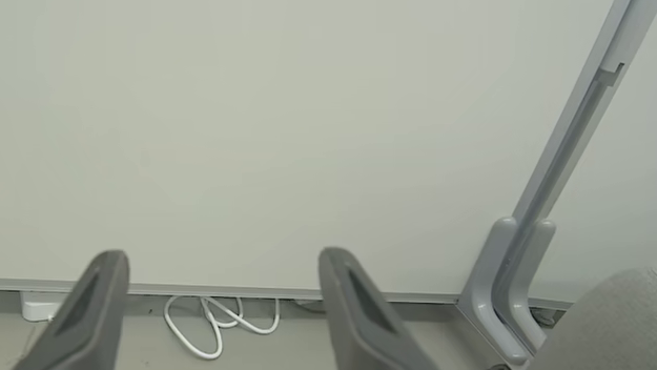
(1) Tell me how far into the scene pixel [519, 159] sits, measured from the camera. Answer in mm.
Solution: 847 millimeters
(2) At what distance from the camera does pixel [351, 163] appear? Answer in mm.
Solution: 760 millimeters
(3) i need the depth for pixel [370, 53]
Answer in mm.
Solution: 693 millimeters
(4) Distance from camera: which is greater, pixel [254, 65] or pixel [293, 349]?
Solution: Pixel [293, 349]
(5) Give me the direct distance from pixel [261, 264] to pixel [293, 349]. Answer in mm.
Solution: 153 millimeters
(6) From the camera, how far is pixel [261, 264]? Answer in mm.
Solution: 793 millimeters
